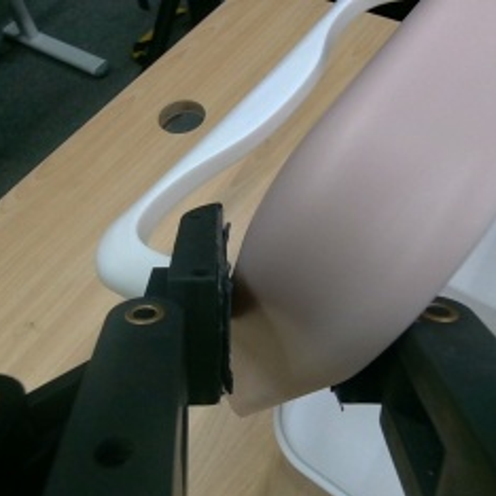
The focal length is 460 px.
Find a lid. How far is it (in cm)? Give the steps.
Pixel: (410, 181)
Endpoints: (317, 124), (475, 242)
Size in the image = √((475 − 317)² + (242 − 124)²) = 197 px
True size ≈ 2.9 cm
Distance = focal length × true size / size in the image = 460 × 2.9 / 197 = 6.8 cm
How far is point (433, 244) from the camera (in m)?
0.066
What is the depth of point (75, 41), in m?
1.667
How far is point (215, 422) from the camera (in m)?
0.316
